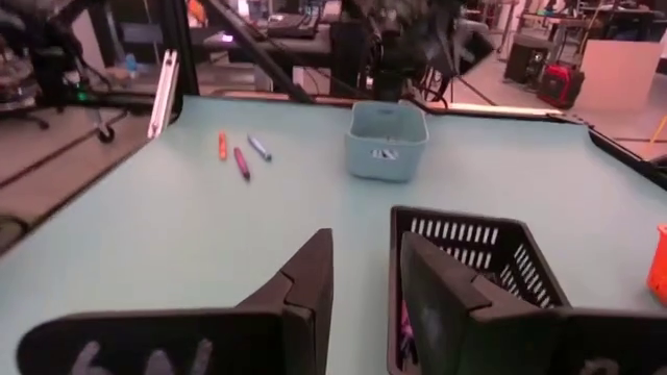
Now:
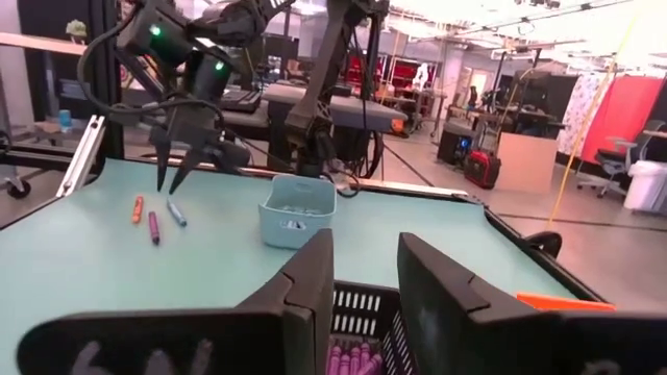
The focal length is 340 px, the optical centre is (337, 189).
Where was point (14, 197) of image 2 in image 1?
[102, 142]
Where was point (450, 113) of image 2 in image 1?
[523, 21]
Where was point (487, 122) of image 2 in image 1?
[568, 29]
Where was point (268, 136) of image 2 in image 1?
[332, 63]
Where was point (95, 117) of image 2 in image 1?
[168, 53]
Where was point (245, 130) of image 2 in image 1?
[312, 58]
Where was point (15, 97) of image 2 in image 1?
[85, 46]
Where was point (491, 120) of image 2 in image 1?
[575, 25]
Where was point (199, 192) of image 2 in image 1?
[279, 124]
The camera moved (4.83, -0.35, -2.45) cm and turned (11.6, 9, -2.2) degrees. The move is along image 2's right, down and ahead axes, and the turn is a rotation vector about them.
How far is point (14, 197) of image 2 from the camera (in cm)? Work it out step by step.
Match in image 1: (102, 142)
Lens distortion: small
With the camera's turn undone = (102, 142) rotated by (-11.6, -9, 2.2) degrees = (17, 198)
Parallax in x = 17 - 14 = 3 px, too small to triangulate
Depth by eye: about 206.5 cm
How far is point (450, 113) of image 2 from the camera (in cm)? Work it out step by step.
Match in image 1: (523, 21)
Lens distortion: small
With the camera's turn undone = (523, 21) rotated by (-11.6, -9, 2.2) degrees = (453, 113)
Parallax in x = 453 - 450 = 3 px, too small to triangulate
Depth by eye: about 423.2 cm
